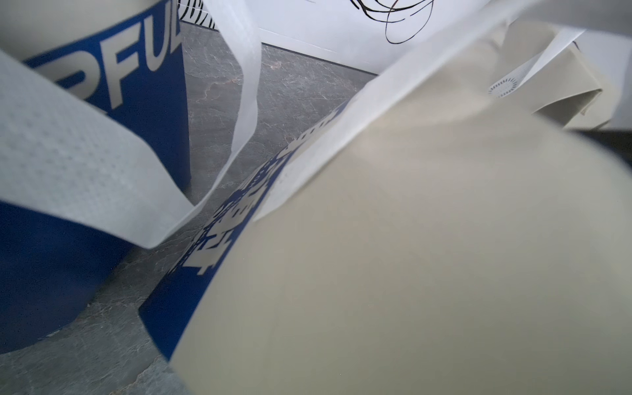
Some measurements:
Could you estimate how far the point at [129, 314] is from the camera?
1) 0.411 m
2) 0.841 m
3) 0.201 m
3
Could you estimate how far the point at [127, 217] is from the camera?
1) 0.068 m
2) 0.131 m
1
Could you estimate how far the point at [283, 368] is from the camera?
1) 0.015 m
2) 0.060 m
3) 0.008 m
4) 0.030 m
2
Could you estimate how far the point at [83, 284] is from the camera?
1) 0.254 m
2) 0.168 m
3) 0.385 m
2
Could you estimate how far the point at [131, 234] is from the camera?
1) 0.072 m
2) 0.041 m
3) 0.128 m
1
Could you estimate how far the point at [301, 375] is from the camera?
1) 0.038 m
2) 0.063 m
2
